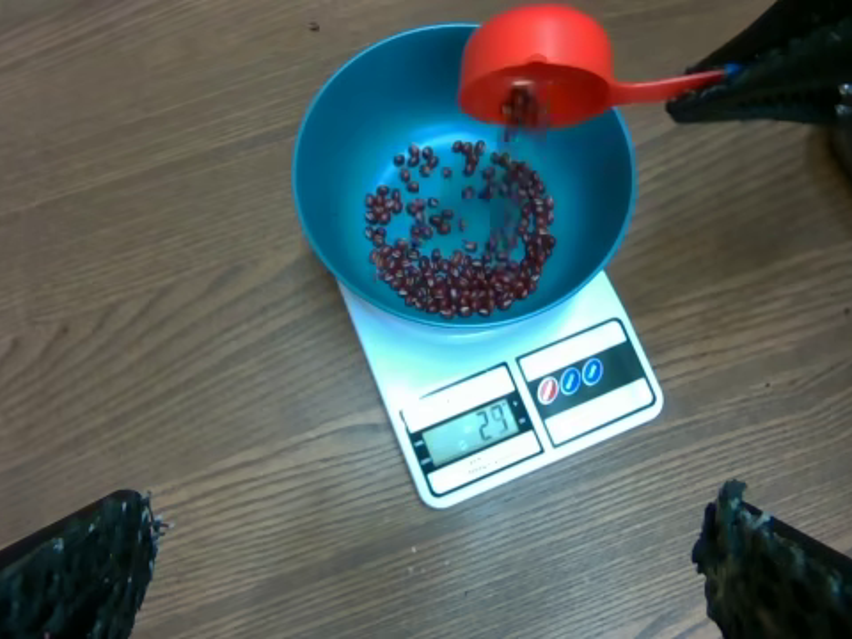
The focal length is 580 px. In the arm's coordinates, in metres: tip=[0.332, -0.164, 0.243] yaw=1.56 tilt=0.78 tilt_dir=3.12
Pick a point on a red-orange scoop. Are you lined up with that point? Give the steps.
Red-orange scoop: at (536, 66)
Where the gripper would land, going straight down: (426, 516)
Error right in the image: about 0.039 m
Error up in the image: about 0.159 m
Image right, in the arm's axes = (cos(yaw), sin(yaw)) = (cos(1.56), sin(1.56)) = (0.011, 1.000)
Image up, in the arm's axes = (-sin(yaw), cos(yaw)) = (-1.000, 0.011)
Move = error right * image right + error up * image up = 0.039 * (0.011, 1.000) + 0.159 * (-1.000, 0.011) = (-0.159, 0.041) m
New position = tip + move = (0.332, -0.164) + (-0.159, 0.041) = (0.173, -0.123) m
Length of the move = sqrt((-0.159)^2 + 0.041^2) = 0.164 m
Lined up (within 0.02 m)? 0.164 >= 0.02, so no
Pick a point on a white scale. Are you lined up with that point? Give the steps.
White scale: at (396, 384)
Where the gripper would land, going straight down: (426, 516)
Error right in the image: about -0.018 m
Error up in the image: about 0.072 m
Image right, in the arm's axes = (cos(yaw), sin(yaw)) = (cos(1.56), sin(1.56)) = (0.011, 1.000)
Image up, in the arm's axes = (-sin(yaw), cos(yaw)) = (-1.000, 0.011)
Move = error right * image right + error up * image up = -0.018 * (0.011, 1.000) + 0.072 * (-1.000, 0.011) = (-0.072, -0.017) m
New position = tip + move = (0.332, -0.164) + (-0.072, -0.017) = (0.260, -0.181) m
Length of the move = sqrt((-0.072)^2 + (-0.017)^2) = 0.074 m
Lined up (within 0.02 m)? 0.074 >= 0.02, so no
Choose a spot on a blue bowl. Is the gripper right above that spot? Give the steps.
Blue bowl: at (338, 169)
Where the gripper would land, going straight down: (426, 516)
Error right in the image: about -0.050 m
Error up in the image: about 0.180 m
Image right, in the arm's axes = (cos(yaw), sin(yaw)) = (cos(1.56), sin(1.56)) = (0.011, 1.000)
Image up, in the arm's axes = (-sin(yaw), cos(yaw)) = (-1.000, 0.011)
Move = error right * image right + error up * image up = -0.050 * (0.011, 1.000) + 0.180 * (-1.000, 0.011) = (-0.181, -0.048) m
New position = tip + move = (0.332, -0.164) + (-0.181, -0.048) = (0.151, -0.212) m
Length of the move = sqrt((-0.181)^2 + (-0.048)^2) = 0.187 m
Lined up (within 0.02 m)? 0.187 >= 0.02, so no
